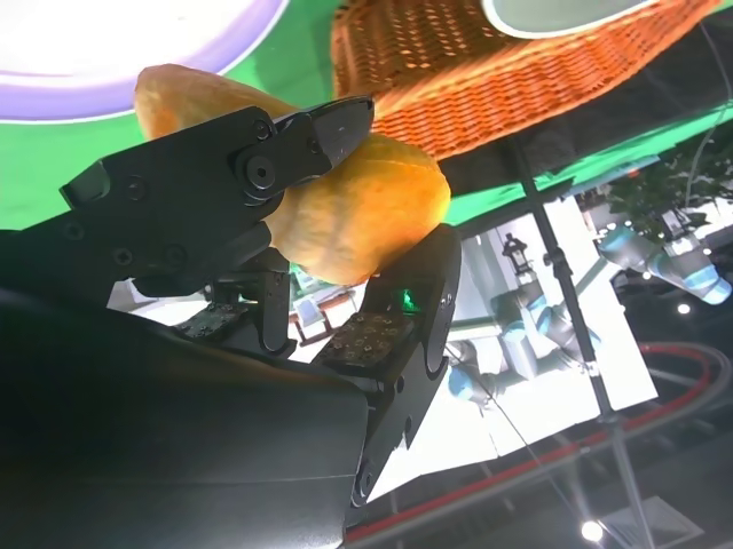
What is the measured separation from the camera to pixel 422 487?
13.832 feet

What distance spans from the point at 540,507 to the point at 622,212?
2609 millimetres

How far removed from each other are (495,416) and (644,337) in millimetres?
3629

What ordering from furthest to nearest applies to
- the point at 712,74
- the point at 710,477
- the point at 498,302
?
the point at 710,477 → the point at 498,302 → the point at 712,74

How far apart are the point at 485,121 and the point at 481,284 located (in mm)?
1356

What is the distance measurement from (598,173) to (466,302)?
2.412ft

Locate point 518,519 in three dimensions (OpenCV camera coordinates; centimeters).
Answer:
(116.7, 197.7, 352.4)

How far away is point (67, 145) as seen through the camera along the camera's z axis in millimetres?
305

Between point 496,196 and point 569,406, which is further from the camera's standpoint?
point 569,406

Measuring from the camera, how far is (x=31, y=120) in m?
0.25

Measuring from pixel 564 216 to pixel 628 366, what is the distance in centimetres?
69.2

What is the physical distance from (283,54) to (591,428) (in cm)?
455.7

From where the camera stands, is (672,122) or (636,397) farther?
(636,397)

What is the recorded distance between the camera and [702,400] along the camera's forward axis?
147.68 inches

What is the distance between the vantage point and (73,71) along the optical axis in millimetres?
242

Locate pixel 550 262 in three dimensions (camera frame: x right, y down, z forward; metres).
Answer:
(0.348, -0.021, 0.869)

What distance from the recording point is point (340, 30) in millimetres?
288

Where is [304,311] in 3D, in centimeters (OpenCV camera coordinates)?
(-14.4, 8.2, 94.3)

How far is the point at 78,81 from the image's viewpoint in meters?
0.25

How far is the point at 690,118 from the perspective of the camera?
2.916 ft

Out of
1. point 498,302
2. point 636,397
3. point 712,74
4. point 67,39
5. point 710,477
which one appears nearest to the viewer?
point 67,39

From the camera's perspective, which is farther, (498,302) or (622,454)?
(498,302)

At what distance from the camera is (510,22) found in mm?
202
